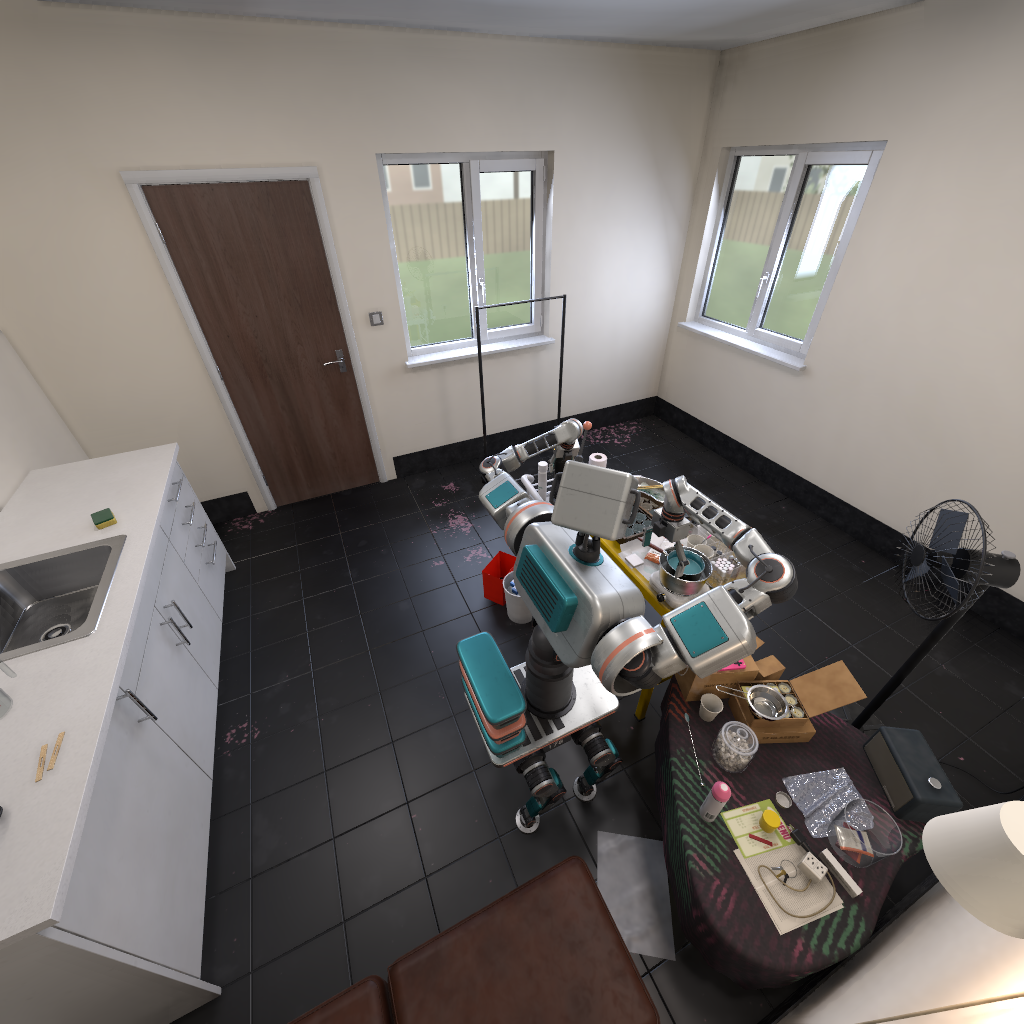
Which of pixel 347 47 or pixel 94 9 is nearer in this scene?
pixel 94 9

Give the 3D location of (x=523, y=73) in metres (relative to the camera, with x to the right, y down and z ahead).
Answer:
(0.066, -2.531, 2.614)

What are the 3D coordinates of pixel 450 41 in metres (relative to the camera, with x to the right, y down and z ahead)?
(-0.327, -2.502, 2.409)

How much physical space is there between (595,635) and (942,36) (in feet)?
10.42

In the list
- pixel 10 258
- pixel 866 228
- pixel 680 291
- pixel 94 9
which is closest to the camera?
pixel 94 9

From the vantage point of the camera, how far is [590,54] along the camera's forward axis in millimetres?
2698

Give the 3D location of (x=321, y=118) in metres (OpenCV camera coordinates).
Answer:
(-0.994, -2.054, 2.364)

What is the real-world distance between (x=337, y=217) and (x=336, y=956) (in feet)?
11.12

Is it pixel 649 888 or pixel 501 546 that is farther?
pixel 501 546

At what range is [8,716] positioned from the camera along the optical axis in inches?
47.45

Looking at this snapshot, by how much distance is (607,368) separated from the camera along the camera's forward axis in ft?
13.20

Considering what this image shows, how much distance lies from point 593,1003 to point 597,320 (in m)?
3.84

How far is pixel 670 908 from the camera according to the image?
1.56m

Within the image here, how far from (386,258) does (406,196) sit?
1877mm

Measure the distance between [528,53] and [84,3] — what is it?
6.730 feet

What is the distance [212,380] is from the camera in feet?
9.17

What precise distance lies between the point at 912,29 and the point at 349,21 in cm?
268.6

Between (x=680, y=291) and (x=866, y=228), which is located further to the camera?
(x=680, y=291)

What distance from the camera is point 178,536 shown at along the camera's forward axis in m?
2.16

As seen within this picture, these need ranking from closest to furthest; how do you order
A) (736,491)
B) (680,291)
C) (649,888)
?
(649,888), (736,491), (680,291)

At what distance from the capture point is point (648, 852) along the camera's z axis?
5.554 feet

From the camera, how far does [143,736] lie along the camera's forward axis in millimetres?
1418

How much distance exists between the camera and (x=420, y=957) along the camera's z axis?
1.18 meters
